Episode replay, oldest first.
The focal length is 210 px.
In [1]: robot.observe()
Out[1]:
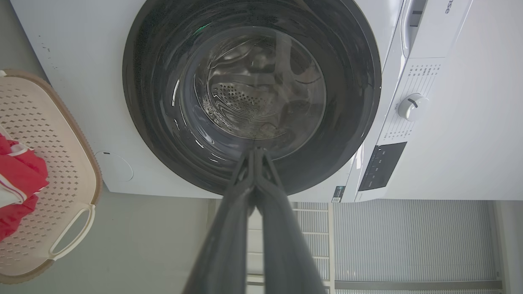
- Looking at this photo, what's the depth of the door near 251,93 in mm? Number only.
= 480
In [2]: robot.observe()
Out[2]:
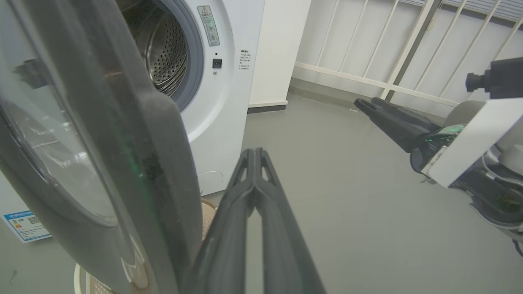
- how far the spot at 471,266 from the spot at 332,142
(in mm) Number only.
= 777
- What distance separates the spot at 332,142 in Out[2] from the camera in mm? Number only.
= 1242
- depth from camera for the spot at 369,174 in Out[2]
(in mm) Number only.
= 1048
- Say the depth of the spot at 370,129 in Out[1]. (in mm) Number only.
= 421
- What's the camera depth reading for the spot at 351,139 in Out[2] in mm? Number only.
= 1316
